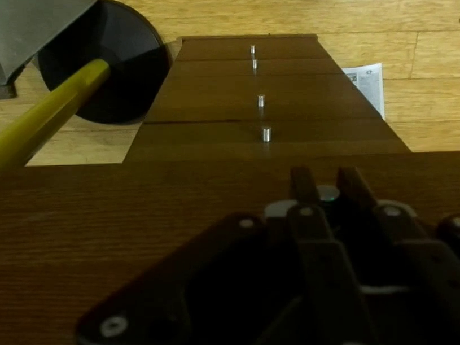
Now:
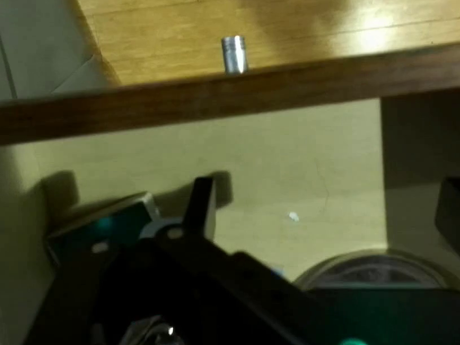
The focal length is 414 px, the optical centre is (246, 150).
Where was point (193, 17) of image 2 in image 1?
out of view
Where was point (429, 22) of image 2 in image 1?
out of view
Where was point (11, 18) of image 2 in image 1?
out of view
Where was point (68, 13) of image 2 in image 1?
out of view
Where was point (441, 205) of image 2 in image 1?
on the gripper
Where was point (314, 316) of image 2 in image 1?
on the gripper
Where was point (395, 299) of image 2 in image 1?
on the gripper
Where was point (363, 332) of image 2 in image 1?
on the gripper
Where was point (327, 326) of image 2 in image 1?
on the gripper
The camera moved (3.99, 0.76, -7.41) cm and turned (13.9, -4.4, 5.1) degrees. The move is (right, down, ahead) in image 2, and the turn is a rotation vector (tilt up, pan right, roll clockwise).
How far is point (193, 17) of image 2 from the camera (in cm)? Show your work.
Match in image 1: out of view, so can't triangulate
Depth ≈ 118.4 cm
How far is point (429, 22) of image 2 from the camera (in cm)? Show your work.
Match in image 1: out of view, so can't triangulate
Depth ≈ 118.7 cm
